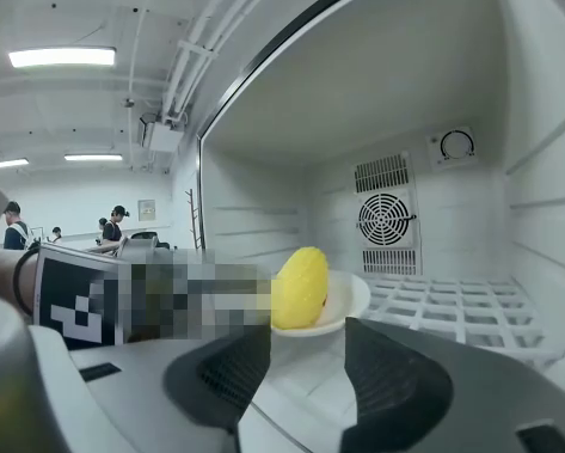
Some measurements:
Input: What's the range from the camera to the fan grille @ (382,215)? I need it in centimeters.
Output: Roughly 24.7 centimeters.
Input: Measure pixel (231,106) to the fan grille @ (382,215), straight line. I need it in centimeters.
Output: Roughly 25.2 centimeters.
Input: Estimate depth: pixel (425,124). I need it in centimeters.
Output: Roughly 18.8 centimeters.
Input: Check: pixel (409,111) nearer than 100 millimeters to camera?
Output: No.
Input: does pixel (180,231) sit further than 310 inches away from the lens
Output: No.
